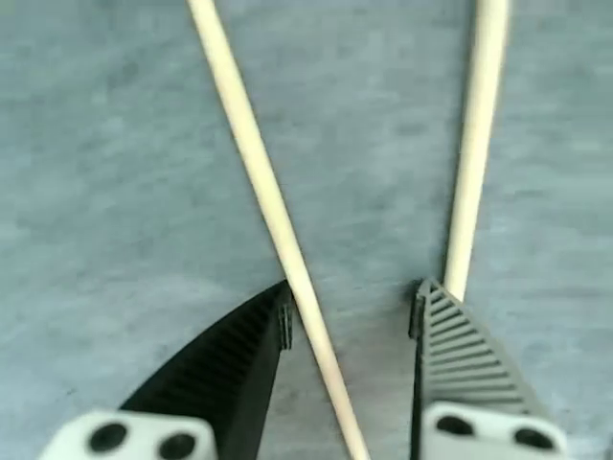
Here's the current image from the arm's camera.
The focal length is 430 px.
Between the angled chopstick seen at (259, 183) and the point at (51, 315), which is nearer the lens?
angled chopstick seen at (259, 183)

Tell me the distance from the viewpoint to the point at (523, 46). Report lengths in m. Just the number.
0.083

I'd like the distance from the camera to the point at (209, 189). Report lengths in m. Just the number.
0.099

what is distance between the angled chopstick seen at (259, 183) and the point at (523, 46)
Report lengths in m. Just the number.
0.059

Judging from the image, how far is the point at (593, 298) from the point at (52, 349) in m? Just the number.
0.154

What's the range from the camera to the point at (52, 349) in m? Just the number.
0.129

